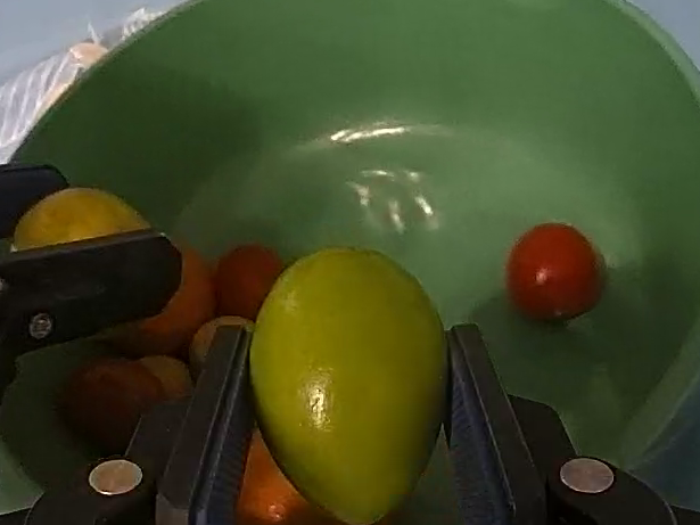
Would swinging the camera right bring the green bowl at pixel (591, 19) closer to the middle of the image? Yes
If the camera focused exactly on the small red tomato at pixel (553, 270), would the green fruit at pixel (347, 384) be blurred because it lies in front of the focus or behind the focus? In front of the focus
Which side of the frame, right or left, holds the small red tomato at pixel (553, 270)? Right
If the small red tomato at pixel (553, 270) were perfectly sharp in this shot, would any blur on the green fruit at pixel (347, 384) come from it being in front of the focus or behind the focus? In front of the focus
